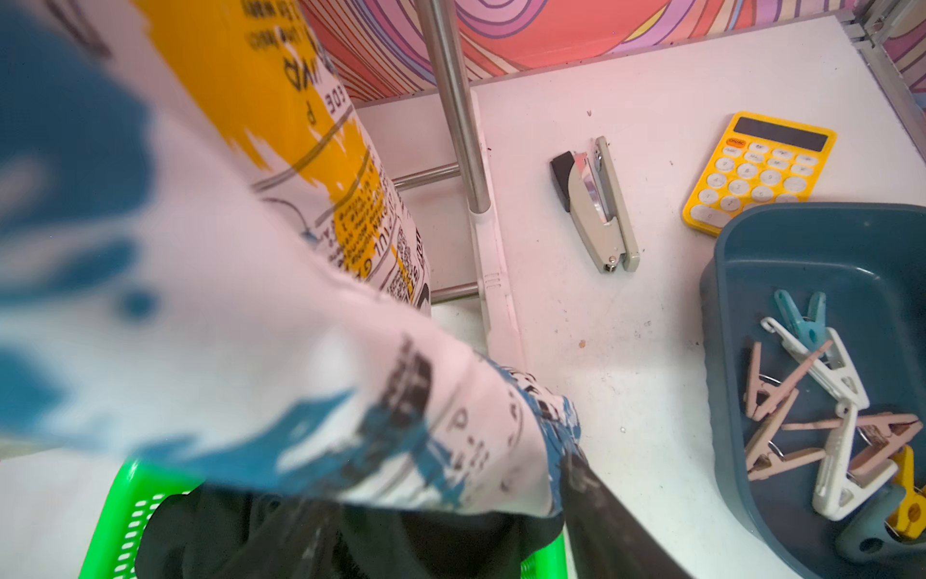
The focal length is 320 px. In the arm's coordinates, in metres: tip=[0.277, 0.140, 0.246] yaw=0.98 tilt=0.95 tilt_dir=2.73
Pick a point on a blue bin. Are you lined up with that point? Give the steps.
Blue bin: at (802, 252)
Spot straight below the gripper: (509, 467)
Error right in the image ~ 0.272 m
Error up in the image ~ 0.163 m
Image right, in the arm's axes = (cos(yaw), sin(yaw)) = (cos(0.98), sin(0.98)) = (0.557, 0.830)
Image up, in the arm's axes = (-sin(yaw), cos(yaw)) = (-0.830, 0.557)
Move = error right * image right + error up * image up = 0.272 * (0.557, 0.830) + 0.163 * (-0.830, 0.557) = (0.016, 0.317) m
Goal = tip + move = (0.277, 0.140) + (0.016, 0.317) = (0.293, 0.457) m
Distance to move = sqrt(0.016**2 + 0.317**2) = 0.317 m
Lined up (within 0.02 m)? 0.317 >= 0.02, so no
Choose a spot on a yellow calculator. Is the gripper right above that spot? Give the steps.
Yellow calculator: at (769, 155)
Spot straight below the gripper: (509, 467)
Error right in the image ~ 0.285 m
Error up in the image ~ 0.268 m
Image right, in the arm's axes = (cos(yaw), sin(yaw)) = (cos(0.98), sin(0.98)) = (0.557, 0.830)
Image up, in the arm's axes = (-sin(yaw), cos(yaw)) = (-0.830, 0.557)
Move = error right * image right + error up * image up = 0.285 * (0.557, 0.830) + 0.268 * (-0.830, 0.557) = (-0.064, 0.386) m
Goal = tip + move = (0.277, 0.140) + (-0.064, 0.386) = (0.213, 0.526) m
Distance to move = sqrt((-0.064)**2 + 0.386**2) = 0.391 m
Lined up (within 0.02 m)? 0.391 >= 0.02, so no
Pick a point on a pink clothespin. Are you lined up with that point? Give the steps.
Pink clothespin: at (757, 411)
Spot straight below the gripper: (509, 467)
Error right in the image ~ 0.198 m
Error up in the image ~ 0.039 m
Image right, in the arm's axes = (cos(yaw), sin(yaw)) = (cos(0.98), sin(0.98)) = (0.557, 0.830)
Image up, in the arm's axes = (-sin(yaw), cos(yaw)) = (-0.830, 0.557)
Move = error right * image right + error up * image up = 0.198 * (0.557, 0.830) + 0.039 * (-0.830, 0.557) = (0.078, 0.186) m
Goal = tip + move = (0.277, 0.140) + (0.078, 0.186) = (0.355, 0.326) m
Distance to move = sqrt(0.078**2 + 0.186**2) = 0.202 m
Lined up (within 0.02 m)? 0.202 >= 0.02, so no
